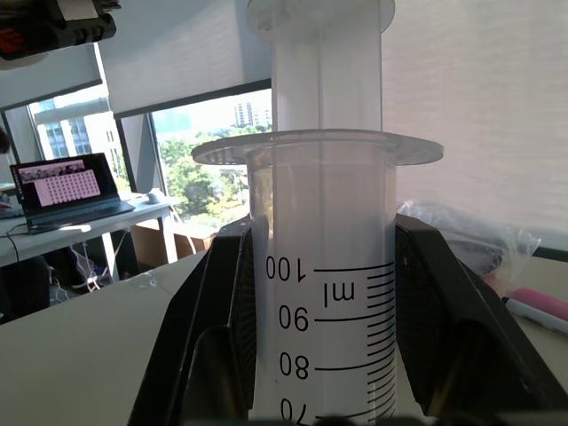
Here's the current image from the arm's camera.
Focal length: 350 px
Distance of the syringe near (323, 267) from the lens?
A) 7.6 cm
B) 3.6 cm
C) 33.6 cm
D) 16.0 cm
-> A)
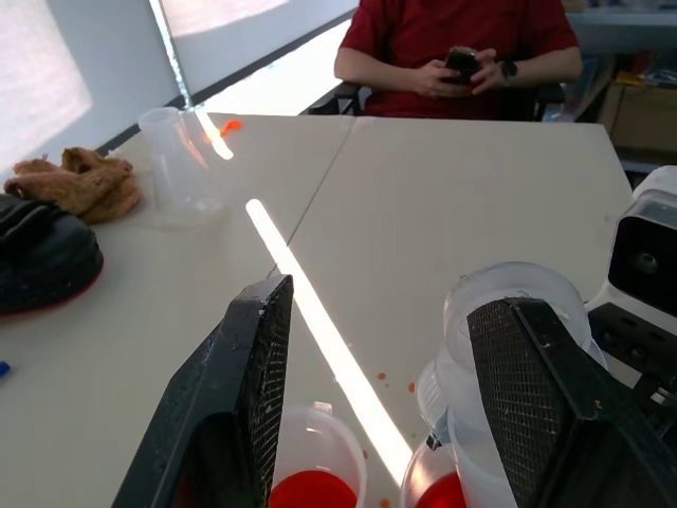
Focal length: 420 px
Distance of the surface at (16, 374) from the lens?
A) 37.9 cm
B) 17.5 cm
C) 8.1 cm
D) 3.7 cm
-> A)
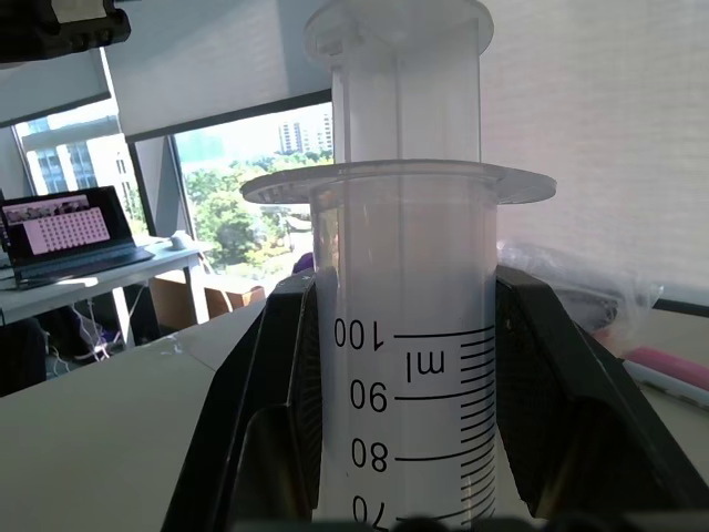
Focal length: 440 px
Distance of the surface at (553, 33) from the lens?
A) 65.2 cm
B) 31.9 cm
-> A)
